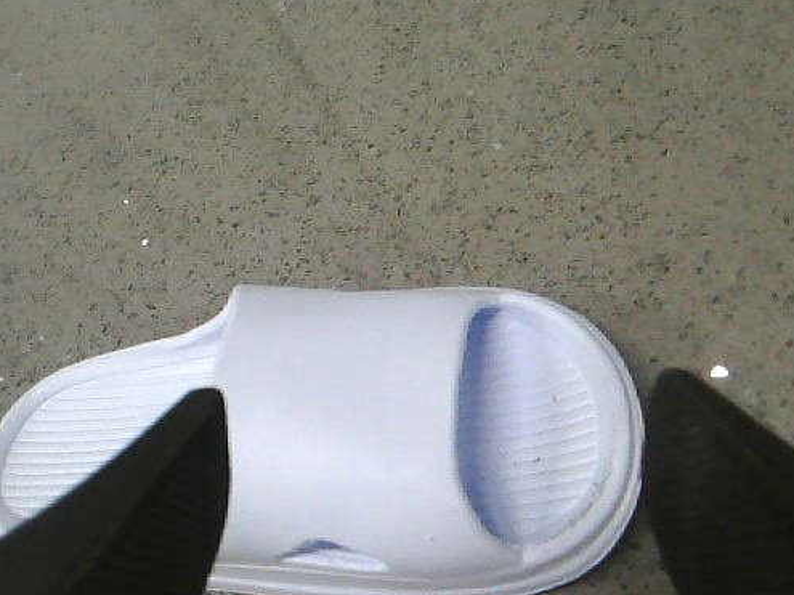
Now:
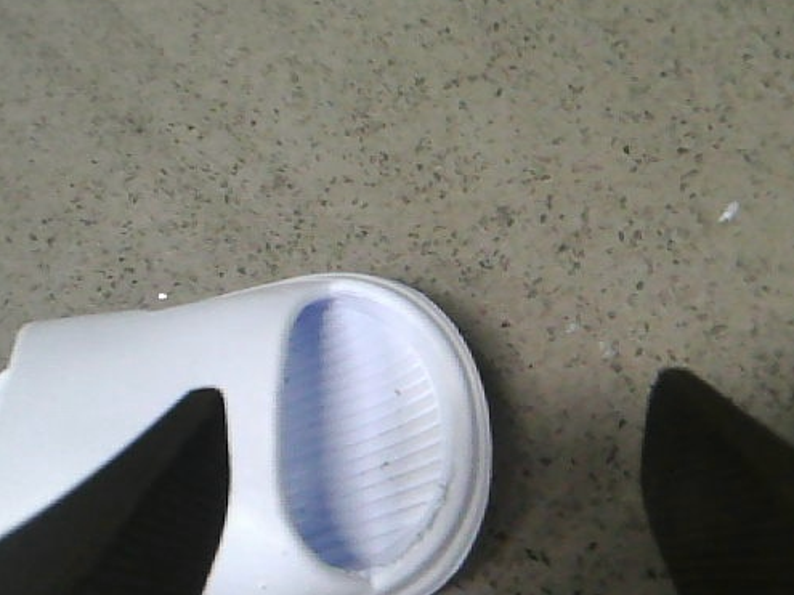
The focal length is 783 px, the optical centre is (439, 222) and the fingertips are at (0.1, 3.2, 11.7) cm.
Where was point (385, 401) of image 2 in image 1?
[542, 406]
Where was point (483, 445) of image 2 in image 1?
[637, 454]
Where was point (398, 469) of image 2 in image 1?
[551, 465]
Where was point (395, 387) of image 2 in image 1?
[552, 394]
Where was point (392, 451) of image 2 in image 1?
[545, 449]
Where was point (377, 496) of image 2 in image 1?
[530, 486]
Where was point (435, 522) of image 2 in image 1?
[588, 511]
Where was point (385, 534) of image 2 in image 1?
[536, 519]
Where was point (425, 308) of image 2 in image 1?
[589, 329]
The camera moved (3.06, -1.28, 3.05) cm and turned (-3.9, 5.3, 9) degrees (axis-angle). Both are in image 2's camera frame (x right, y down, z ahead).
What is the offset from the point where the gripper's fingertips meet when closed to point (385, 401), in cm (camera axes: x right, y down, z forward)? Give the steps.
Same point in image 1: (542, 406)
Lens distortion: small
Corrected for the turn = (542, 406) rotated by (3.9, -5.3, -9) degrees = (491, 337)
Disparity in x = 491 - 385 = 106 px
Pixels from centre = 491 - 439 = 52 px
Depth = (focal length * move right - pixels from centre * move ahead) / disparity = (783 * 3.06 - 52 * 3.05) / 106 = (2395.98 - 158.6) / 106 = 2237.38 / 106 = 21.1 cm
Right of the camera = (x - centre x) * depth / focal length = (385 - 439) * 21.1 / 783 = -1.5 cm
Down from the camera = (y - centre y) * depth / focal length = (401 - 222) * 21.1 / 783 = 4.8 cm
From the fingertips = (right, down, depth) - fingertips = (-1.5, 4.8, 21.1) - (0.1, 3.2, 11.7) = (-1.6, 1.6, 9.4) cm
Would the fingertips close on that exact spot? no
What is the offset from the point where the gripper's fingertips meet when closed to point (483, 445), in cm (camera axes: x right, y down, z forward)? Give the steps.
Same point in image 1: (637, 454)
Lens distortion: small
Corrected for the turn = (637, 454) rotated by (3.9, -5.3, -9) degrees = (587, 366)
Disparity in x = 587 - 483 = 104 px
Pixels from centre = 587 - 439 = 148 px
Depth = (focal length * move right - pixels from centre * move ahead) / disparity = (783 * 3.06 - 148 * 3.05) / 104 = (2395.98 - 451.4) / 104 = 1944.58 / 104 = 18.7 cm
Right of the camera = (x - centre x) * depth / focal length = (483 - 439) * 18.7 / 783 = 1.1 cm
Down from the camera = (y - centre y) * depth / focal length = (445 - 222) * 18.7 / 783 = 5.3 cm
From the fingertips = (right, down, depth) - fingertips = (1.1, 5.3, 18.7) - (0.1, 3.2, 11.7) = (1.0, 2.1, 7.0) cm
Would the fingertips close on that exact spot? no
